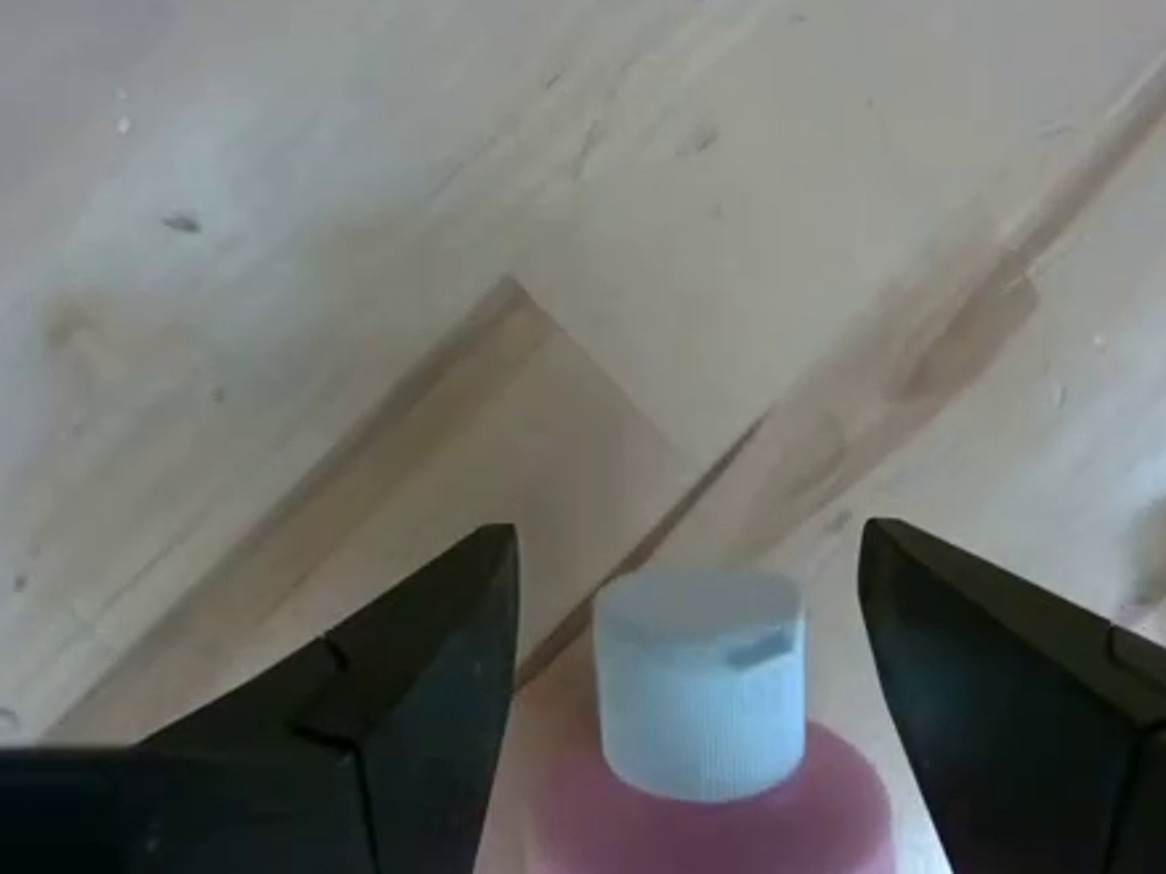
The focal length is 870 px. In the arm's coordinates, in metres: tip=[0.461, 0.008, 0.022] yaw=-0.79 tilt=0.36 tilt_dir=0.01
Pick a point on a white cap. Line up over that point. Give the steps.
White cap: pixel (699, 673)
Spot straight below the gripper: (691, 553)
Error right in the image ~ -0.004 m
Error up in the image ~ -0.010 m
Image right, in the arm's axes = (cos(yaw), sin(yaw)) = (cos(-0.79), sin(-0.79)) = (0.704, -0.710)
Image up, in the arm's axes = (-sin(yaw), cos(yaw)) = (0.710, 0.704)
Move = error right * image right + error up * image up = -0.004 * (0.704, -0.710) + (-0.010) * (0.710, 0.704) = (-0.010, -0.004) m
Target = tip + move = (0.461, 0.008) + (-0.010, -0.004) = (0.451, 0.004) m
Distance to move = sqrt((-0.010)**2 + (-0.004)**2) = 0.011 m
Lined up already (within 0.02 m)? 0.011 < 0.02, so yes
